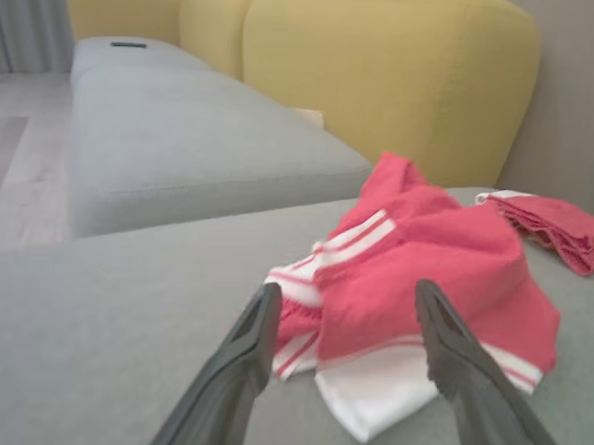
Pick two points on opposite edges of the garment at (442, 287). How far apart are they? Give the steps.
True size ~ 15.8 cm
Edges: (328, 406), (506, 222)
Apparent size = sqrt((506 - 328)**2 + (406 - 222)**2) = 256 px
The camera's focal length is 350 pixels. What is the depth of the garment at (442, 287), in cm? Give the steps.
Distance from the camera = focal length * true size / apparent size = 350 * 15.8 / 256 = 21.6 cm
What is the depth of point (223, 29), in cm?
151.2
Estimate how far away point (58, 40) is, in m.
2.62
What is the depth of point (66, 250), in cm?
29.9
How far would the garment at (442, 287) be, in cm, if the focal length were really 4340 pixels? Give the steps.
Distance from the camera = focal length * true size / apparent size = 4340 * 15.8 / 256 = 267.9 cm
